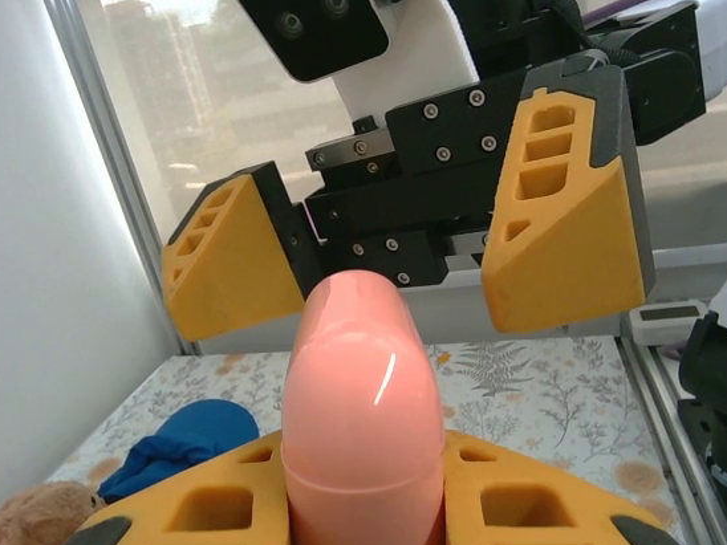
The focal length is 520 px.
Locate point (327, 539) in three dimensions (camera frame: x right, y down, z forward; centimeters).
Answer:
(-0.4, 3.2, 6.2)

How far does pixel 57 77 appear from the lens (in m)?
0.764

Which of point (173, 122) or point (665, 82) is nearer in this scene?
point (665, 82)

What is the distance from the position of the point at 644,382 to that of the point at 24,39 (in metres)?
0.927

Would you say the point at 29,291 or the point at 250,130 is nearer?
the point at 29,291

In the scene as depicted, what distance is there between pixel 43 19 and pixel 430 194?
0.824 m

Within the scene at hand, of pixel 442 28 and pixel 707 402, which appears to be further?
pixel 707 402

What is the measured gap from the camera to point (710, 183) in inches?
28.13

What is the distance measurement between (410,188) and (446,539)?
140 mm

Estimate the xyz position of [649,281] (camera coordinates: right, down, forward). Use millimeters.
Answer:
(65, 2, 119)

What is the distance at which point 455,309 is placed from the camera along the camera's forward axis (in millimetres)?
862

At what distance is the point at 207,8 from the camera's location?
2.478ft

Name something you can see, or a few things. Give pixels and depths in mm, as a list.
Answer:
- case (362, 399): 61 mm

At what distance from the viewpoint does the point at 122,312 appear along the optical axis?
2.812 feet

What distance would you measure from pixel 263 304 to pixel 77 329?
70.1cm

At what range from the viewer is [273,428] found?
0.657 m

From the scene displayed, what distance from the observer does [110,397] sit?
2.672 feet

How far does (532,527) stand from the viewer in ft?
0.234
